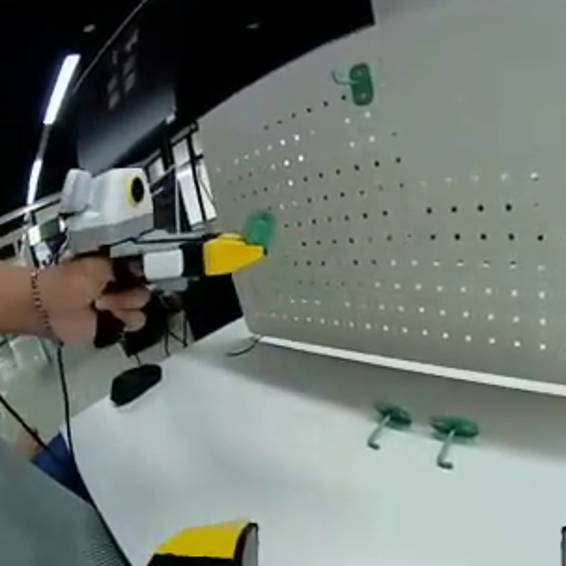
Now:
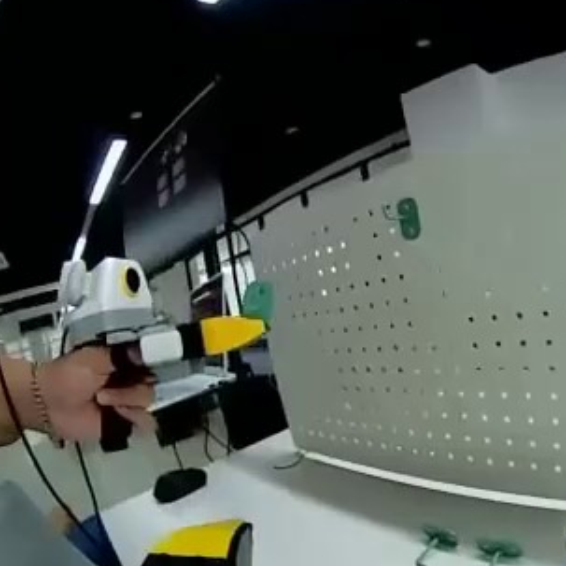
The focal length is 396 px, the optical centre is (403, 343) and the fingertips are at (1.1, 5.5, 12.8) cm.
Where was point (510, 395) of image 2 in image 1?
[471, 287]
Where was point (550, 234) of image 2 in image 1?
[515, 120]
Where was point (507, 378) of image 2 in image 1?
[467, 270]
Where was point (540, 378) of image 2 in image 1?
[502, 272]
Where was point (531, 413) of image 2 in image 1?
[491, 300]
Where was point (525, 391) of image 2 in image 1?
[486, 284]
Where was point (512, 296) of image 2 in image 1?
[474, 188]
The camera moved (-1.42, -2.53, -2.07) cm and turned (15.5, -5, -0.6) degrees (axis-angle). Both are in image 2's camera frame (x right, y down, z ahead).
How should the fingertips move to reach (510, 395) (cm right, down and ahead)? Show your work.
Same point in image 1: (471, 287)
Lens distortion: too large to triangulate
Depth ≈ 38.0 cm
Right of the camera ≈ 10.7 cm
Down from the camera ≈ 5.1 cm
From the fingertips = (right, down, depth) − fingertips = (10.7, 5.1, 38.0) − (1.1, 5.5, 12.8) = (9.6, -0.4, 25.2) cm
Between the fingers? no
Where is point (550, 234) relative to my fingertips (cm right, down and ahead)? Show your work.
Same point in image 1: (515, 120)
Lens distortion: too large to triangulate
Depth ≈ 31.8 cm
Right of the camera ≈ 12.8 cm
Down from the camera ≈ -9.5 cm
From the fingertips = (right, down, depth) − fingertips = (12.8, -9.5, 31.8) − (1.1, 5.5, 12.8) = (11.7, -15.0, 19.0) cm
Between the fingers? no
